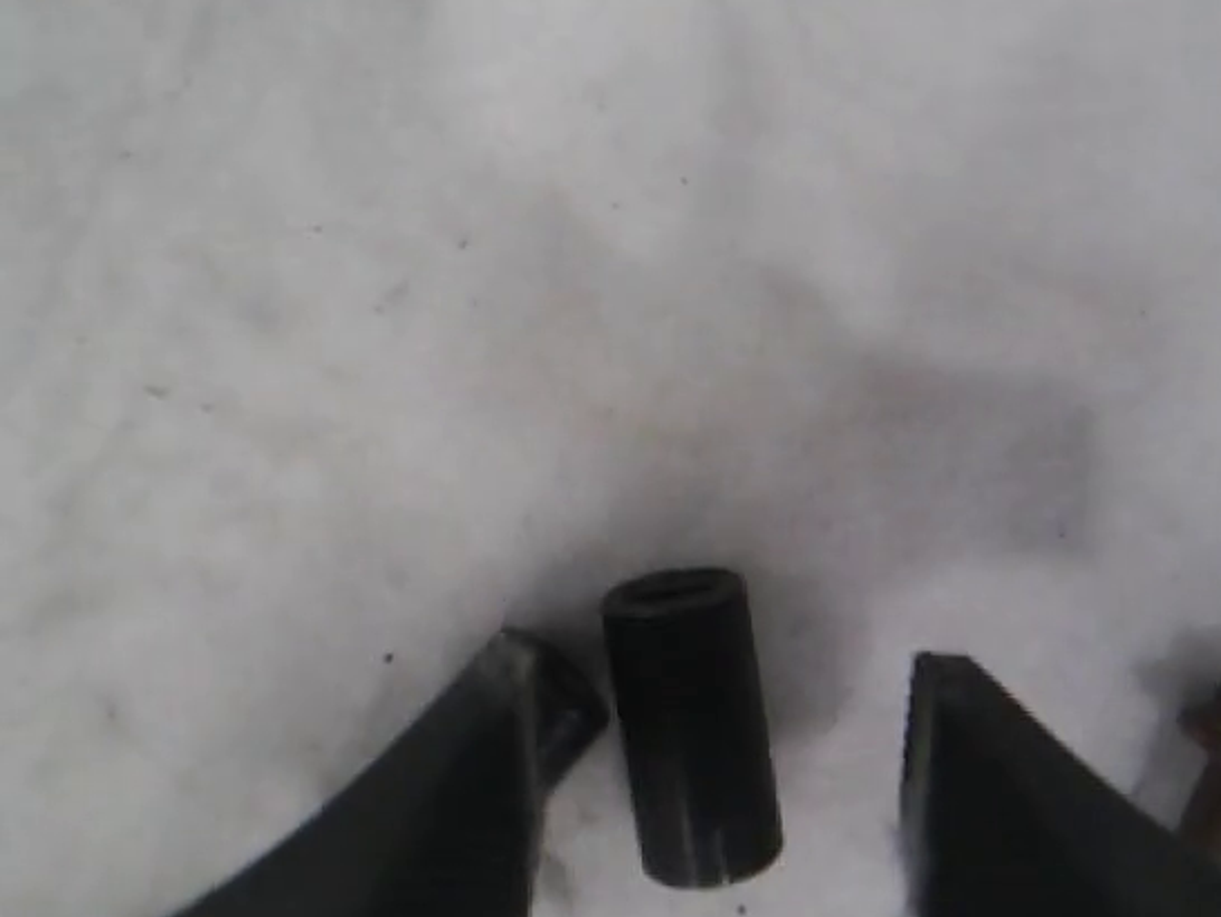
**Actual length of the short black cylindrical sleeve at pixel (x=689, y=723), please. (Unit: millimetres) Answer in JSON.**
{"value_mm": 38}

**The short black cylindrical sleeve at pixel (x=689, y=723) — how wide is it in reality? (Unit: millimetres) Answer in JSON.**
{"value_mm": 18}

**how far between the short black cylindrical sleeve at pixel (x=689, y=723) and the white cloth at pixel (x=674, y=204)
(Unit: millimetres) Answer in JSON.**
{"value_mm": 65}

